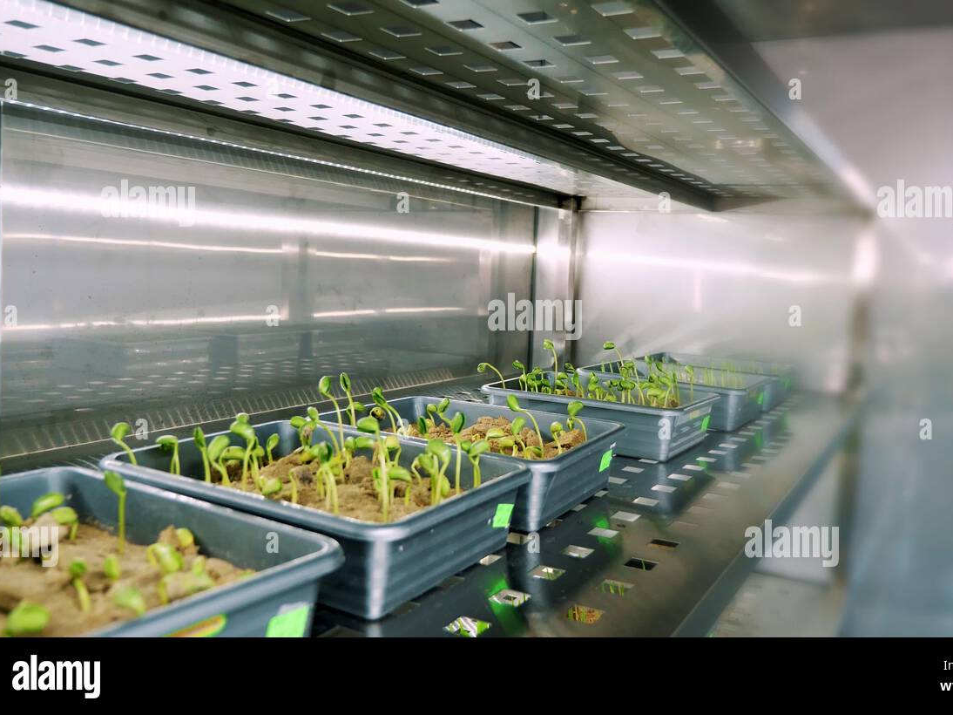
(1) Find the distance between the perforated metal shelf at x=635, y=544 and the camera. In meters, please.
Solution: 1.43 m
